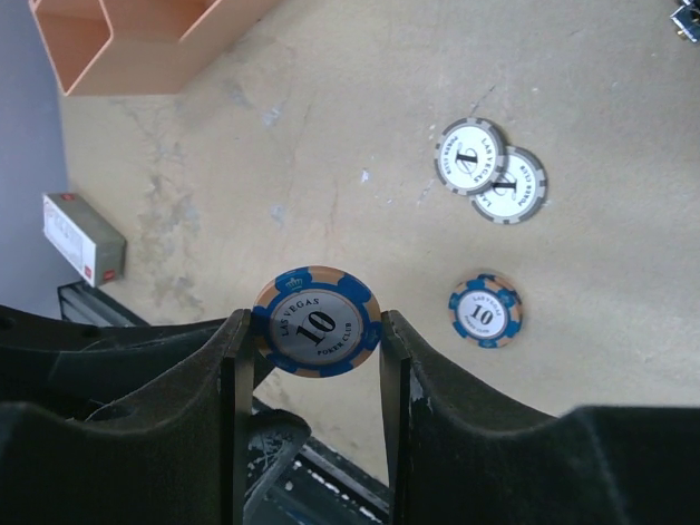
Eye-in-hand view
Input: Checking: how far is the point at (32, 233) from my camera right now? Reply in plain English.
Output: From where the picture was taken, the point at (32, 233) is about 56 cm away.
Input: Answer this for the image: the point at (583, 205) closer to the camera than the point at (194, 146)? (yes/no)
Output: yes
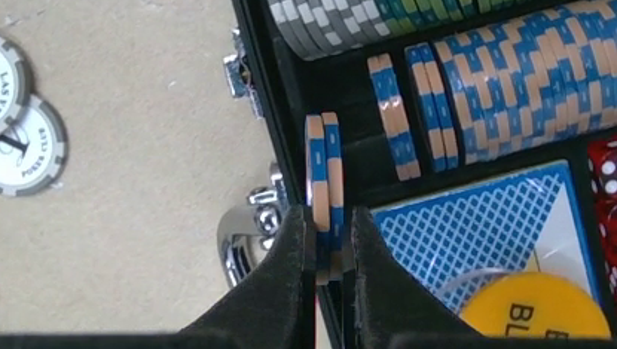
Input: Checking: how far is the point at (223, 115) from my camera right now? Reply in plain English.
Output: From where the picture was taken, the point at (223, 115) is about 23 cm away.
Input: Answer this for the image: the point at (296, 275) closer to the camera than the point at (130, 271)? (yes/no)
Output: yes
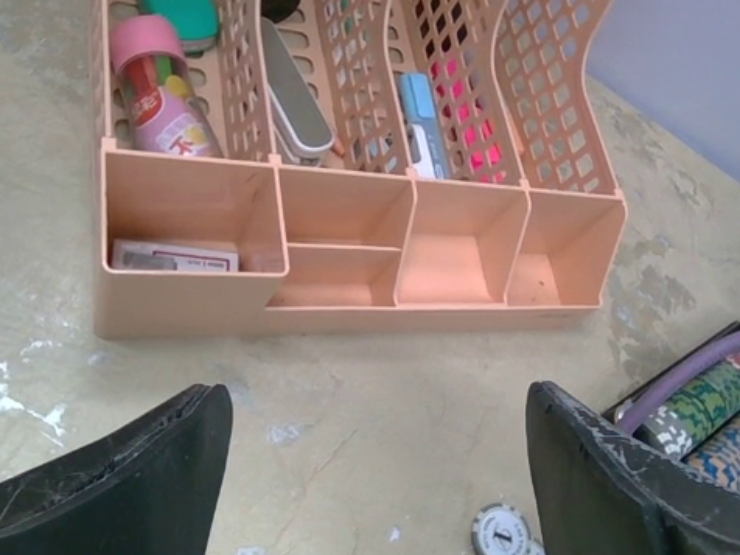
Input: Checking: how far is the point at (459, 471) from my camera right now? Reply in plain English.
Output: From where the picture was taken, the point at (459, 471) is about 42 cm away.
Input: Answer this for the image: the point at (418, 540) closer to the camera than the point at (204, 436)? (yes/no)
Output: no
